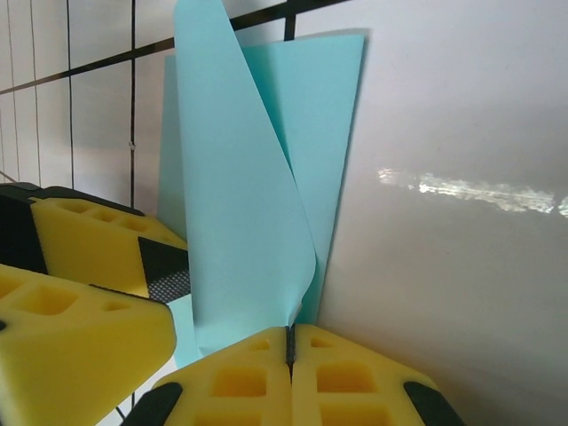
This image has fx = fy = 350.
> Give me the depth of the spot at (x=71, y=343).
Estimated at 7.6 centimeters.
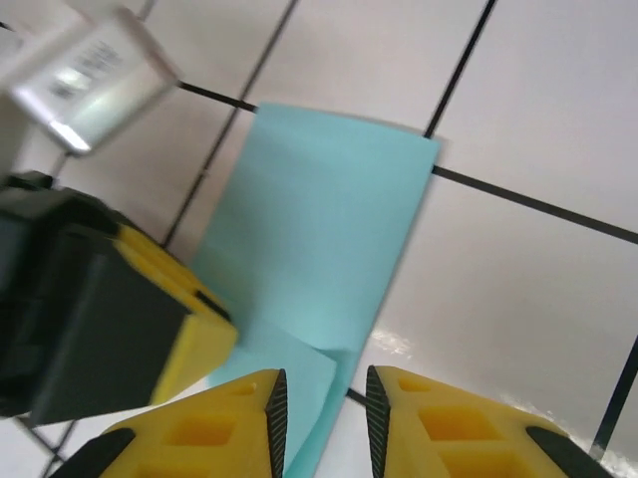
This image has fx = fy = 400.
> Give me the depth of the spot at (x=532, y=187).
Estimated at 15.6 centimeters.
